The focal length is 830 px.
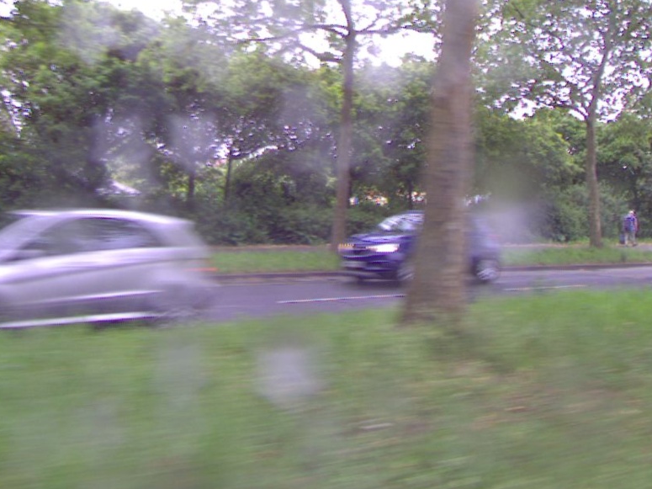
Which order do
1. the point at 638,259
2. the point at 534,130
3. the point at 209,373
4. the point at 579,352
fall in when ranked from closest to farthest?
1. the point at 209,373
2. the point at 579,352
3. the point at 638,259
4. the point at 534,130

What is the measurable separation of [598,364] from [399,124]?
28.1 m

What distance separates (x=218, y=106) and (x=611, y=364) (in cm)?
2136

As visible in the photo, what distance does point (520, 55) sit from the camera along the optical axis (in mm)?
29416

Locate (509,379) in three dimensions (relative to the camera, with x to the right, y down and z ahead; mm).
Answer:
(1291, 919, 6067)

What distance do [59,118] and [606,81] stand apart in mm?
19872

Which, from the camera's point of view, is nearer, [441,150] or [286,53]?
[441,150]

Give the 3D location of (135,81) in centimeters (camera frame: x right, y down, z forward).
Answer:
(-538, -442, 2285)

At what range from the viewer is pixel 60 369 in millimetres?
5397

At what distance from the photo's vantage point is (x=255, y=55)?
27.4 meters

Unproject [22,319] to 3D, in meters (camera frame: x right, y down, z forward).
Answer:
(-3.70, 0.88, 9.81)

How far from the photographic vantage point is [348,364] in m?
5.97

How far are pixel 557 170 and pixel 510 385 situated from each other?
33824 millimetres

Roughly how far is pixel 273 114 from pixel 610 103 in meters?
14.3

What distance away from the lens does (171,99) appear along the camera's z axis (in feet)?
91.1

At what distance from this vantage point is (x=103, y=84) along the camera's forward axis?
22897mm

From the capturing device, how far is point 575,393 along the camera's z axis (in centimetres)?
585

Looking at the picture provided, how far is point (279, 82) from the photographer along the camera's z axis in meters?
28.6

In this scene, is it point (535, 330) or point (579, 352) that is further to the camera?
point (535, 330)

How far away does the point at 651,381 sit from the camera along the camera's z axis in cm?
543

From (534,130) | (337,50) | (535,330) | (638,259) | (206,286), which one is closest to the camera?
(535,330)

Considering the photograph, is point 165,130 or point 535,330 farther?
point 165,130

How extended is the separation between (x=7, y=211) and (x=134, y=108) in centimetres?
485
